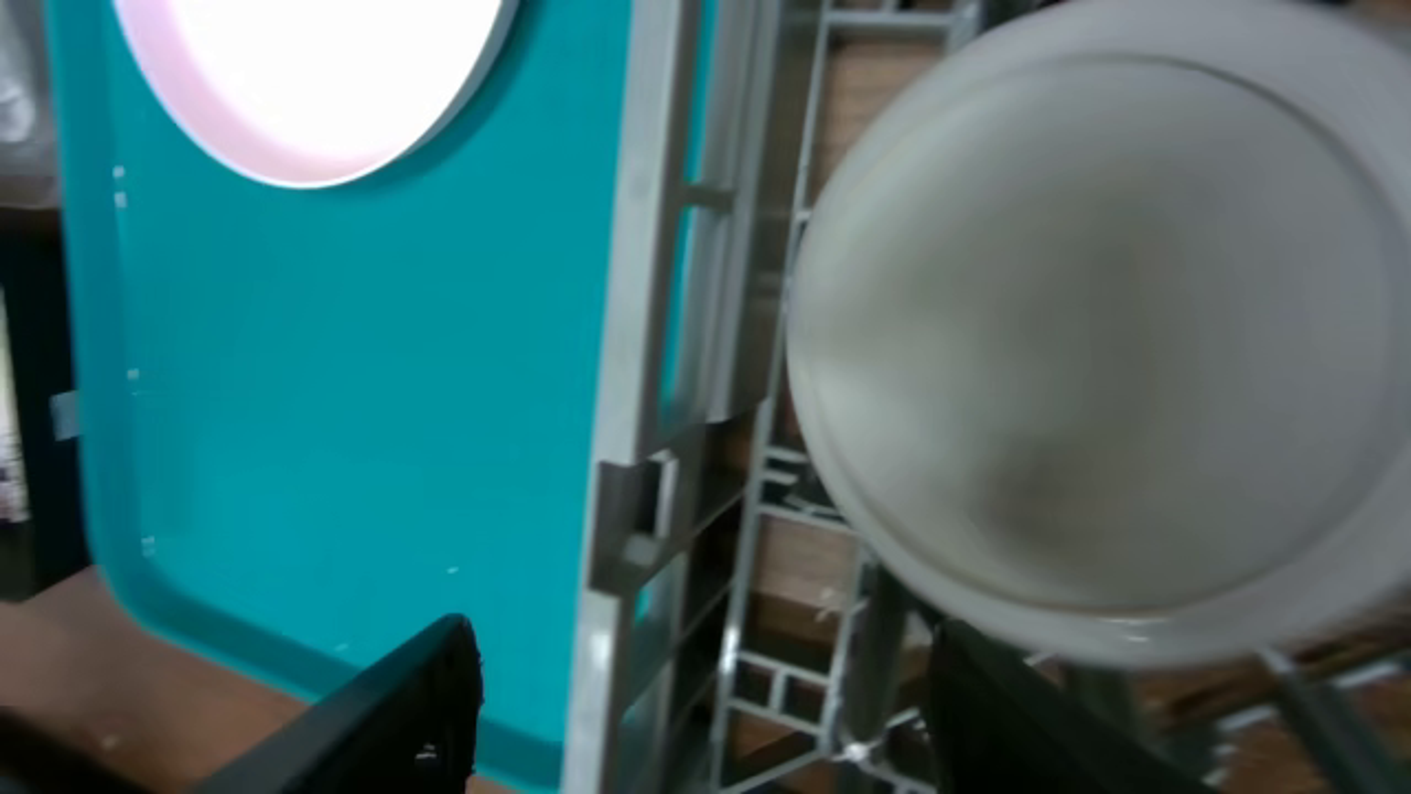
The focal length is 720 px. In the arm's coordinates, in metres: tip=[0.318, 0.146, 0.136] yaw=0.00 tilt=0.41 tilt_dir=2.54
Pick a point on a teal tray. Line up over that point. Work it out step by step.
Teal tray: pixel (336, 338)
Spot straight below the gripper: (854, 422)
Offset right in the picture: about -0.215 m
Offset up in the picture: about 0.017 m
Picture right, in the arm's axes = (cos(yaw), sin(yaw)) = (cos(0.00), sin(0.00)) = (1.000, 0.000)
Picture up, in the arm's axes = (-sin(yaw), cos(yaw)) = (0.000, 1.000)
Move = offset right * picture right + offset up * picture up = -0.215 * (1.000, 0.000) + 0.017 * (0.000, 1.000) = (-0.215, 0.017) m
New position = tip + move = (0.318, 0.146) + (-0.215, 0.017) = (0.103, 0.163) m
Length of the move = sqrt((-0.215)^2 + 0.017^2) = 0.216 m
Lined up before the move (within 0.02 m)? 0.216 >= 0.02, so no
